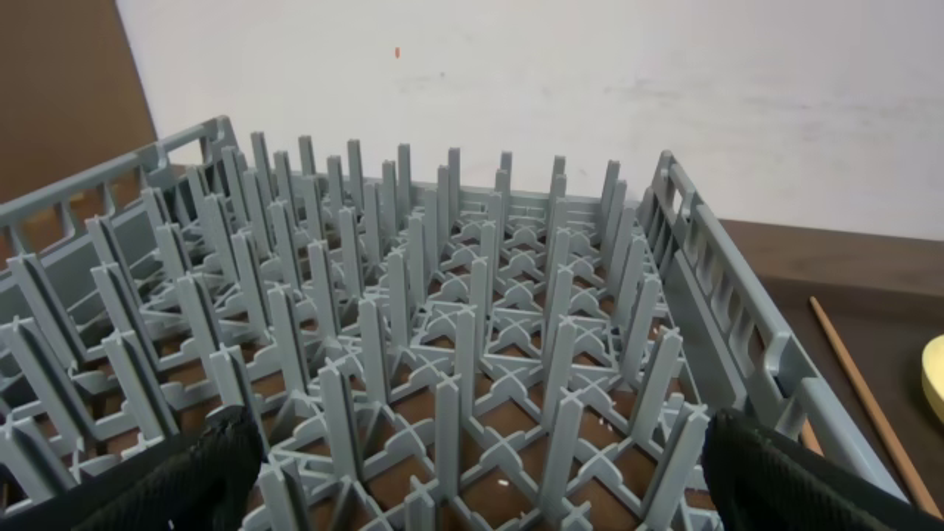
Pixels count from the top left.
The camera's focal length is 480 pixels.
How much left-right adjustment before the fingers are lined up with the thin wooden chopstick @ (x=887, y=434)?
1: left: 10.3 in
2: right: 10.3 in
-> 2
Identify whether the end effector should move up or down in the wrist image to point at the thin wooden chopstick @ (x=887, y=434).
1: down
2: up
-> 1
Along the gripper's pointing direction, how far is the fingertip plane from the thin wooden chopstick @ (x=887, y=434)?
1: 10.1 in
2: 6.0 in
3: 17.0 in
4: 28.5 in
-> 2
